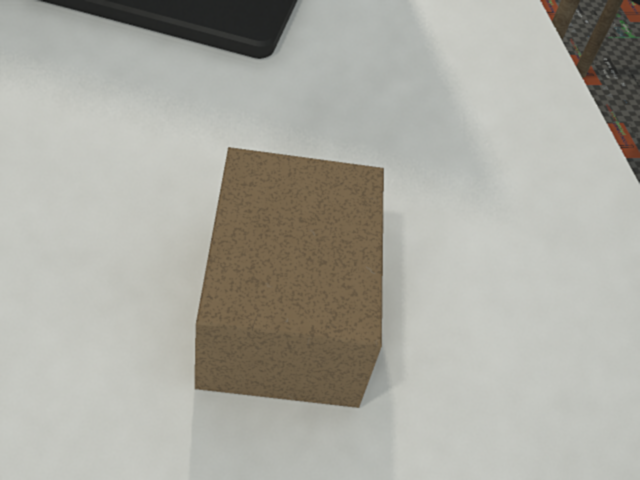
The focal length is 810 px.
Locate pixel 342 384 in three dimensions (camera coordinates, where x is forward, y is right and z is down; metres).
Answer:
(0.305, 0.008, 0.054)

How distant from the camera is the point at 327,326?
0.929ft

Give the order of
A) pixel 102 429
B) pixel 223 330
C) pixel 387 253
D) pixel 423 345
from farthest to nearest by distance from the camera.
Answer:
1. pixel 387 253
2. pixel 423 345
3. pixel 102 429
4. pixel 223 330

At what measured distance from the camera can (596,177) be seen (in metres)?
0.419

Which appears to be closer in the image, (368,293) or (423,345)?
(368,293)

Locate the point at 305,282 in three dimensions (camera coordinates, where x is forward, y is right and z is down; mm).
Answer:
(294, -5, 15)

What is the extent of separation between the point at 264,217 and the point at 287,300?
0.039 metres

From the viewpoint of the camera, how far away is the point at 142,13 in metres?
0.437

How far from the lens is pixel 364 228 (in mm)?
313

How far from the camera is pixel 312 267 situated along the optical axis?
0.298 meters

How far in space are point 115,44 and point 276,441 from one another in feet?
0.791

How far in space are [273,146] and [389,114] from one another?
68 mm

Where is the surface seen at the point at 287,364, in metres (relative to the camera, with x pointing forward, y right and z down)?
(0.295, -0.012, 0.046)

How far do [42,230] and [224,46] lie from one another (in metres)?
0.150

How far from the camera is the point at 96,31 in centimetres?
43.9

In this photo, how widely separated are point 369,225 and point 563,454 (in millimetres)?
119

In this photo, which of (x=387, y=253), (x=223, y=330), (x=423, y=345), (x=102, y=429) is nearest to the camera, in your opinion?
(x=223, y=330)

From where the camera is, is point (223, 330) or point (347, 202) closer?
point (223, 330)

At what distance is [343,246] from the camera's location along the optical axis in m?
0.306

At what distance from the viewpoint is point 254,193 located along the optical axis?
0.317m

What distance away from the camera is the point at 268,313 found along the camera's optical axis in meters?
0.283

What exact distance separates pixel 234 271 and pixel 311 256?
0.097 feet

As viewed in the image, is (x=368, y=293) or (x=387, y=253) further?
(x=387, y=253)
